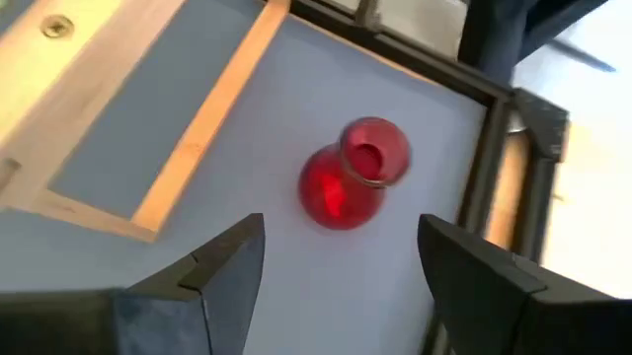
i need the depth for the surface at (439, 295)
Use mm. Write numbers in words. ninety-two millimetres
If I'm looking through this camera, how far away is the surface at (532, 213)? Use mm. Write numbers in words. two hundred eighty-seven millimetres
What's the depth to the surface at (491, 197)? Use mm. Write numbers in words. two hundred eighty-seven millimetres
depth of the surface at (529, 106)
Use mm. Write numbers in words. three hundred fourteen millimetres
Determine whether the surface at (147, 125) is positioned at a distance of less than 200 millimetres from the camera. no
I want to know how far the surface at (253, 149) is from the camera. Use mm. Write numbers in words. two hundred seventy-four millimetres
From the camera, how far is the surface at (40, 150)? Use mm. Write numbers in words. one hundred two millimetres
